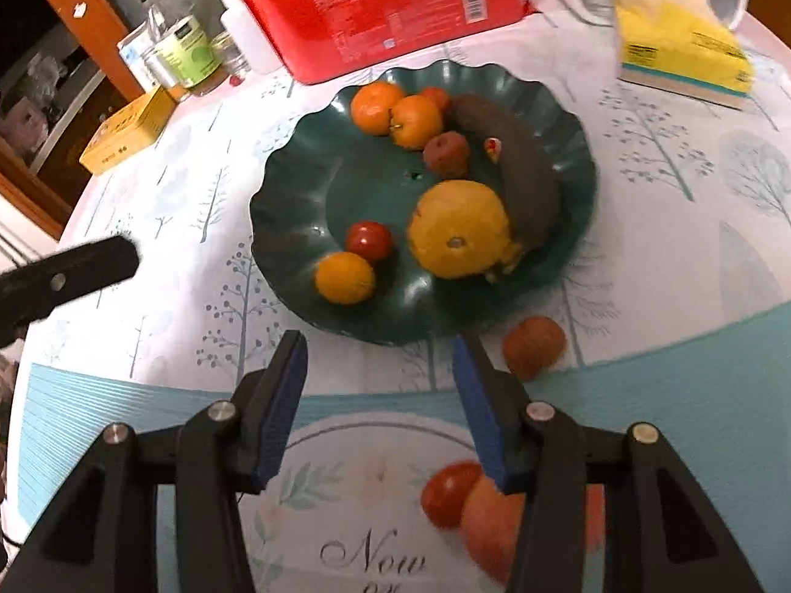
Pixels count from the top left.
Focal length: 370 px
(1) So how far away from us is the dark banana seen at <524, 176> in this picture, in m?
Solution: around 0.201 metres
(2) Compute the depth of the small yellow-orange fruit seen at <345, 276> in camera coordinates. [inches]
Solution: around 7.9 inches
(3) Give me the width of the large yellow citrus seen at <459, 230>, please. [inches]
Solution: around 2.1 inches
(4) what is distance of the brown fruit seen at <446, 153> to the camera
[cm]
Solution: around 22.8 centimetres
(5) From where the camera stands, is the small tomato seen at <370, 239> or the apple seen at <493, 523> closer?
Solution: the apple
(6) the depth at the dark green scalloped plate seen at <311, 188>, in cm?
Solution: around 28.5 centimetres
